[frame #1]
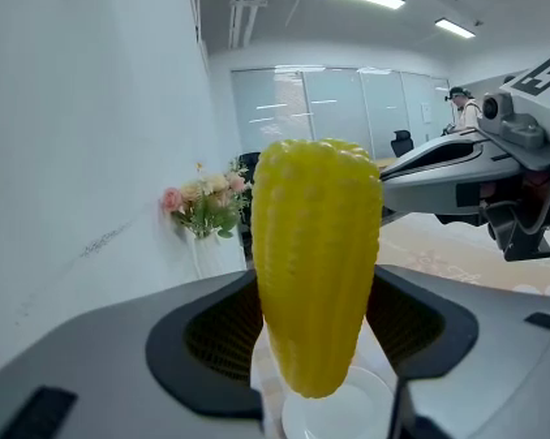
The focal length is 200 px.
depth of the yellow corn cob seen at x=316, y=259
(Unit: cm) ~8.8 centimeters
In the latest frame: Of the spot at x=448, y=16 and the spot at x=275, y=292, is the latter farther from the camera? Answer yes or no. no
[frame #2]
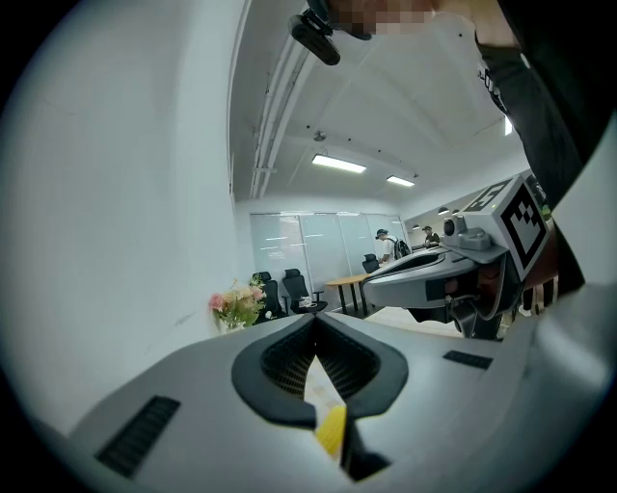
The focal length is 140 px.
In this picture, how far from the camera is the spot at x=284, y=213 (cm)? ~313.7 centimeters
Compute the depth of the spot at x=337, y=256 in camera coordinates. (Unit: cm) ~344.7 centimeters
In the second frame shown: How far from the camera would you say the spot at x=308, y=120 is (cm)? ~220.5 centimeters
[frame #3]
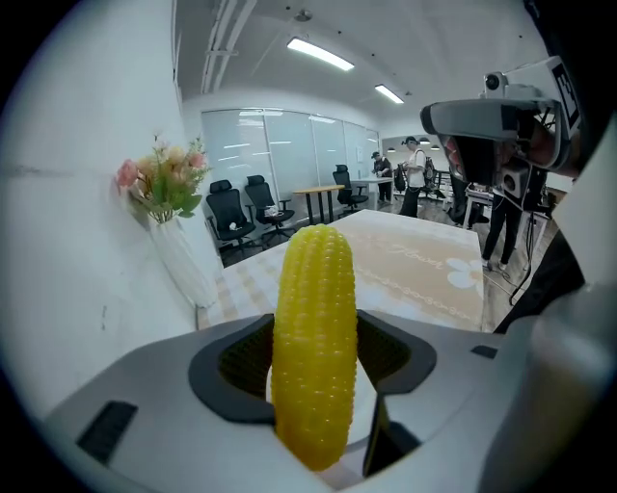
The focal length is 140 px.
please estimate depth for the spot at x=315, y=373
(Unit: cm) ~7.0 centimeters
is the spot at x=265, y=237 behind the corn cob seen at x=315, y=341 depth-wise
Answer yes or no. yes
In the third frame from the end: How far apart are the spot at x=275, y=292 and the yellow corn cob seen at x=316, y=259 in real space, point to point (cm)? ~2.9 centimeters
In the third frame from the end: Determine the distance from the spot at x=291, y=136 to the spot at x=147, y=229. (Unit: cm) ~274.5 centimeters
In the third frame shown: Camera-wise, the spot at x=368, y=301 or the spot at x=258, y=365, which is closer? the spot at x=258, y=365
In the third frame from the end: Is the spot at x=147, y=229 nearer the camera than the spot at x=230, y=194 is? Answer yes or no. yes
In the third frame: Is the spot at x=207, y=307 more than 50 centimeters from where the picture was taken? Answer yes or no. no
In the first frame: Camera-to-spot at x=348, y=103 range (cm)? ~268.2 centimeters
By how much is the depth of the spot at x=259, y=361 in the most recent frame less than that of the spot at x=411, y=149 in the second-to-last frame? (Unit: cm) 309.0 centimeters
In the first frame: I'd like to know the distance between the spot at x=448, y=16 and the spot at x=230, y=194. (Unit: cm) ~530.4 centimeters
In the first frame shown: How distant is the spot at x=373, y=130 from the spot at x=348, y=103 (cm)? ~67.3 centimeters
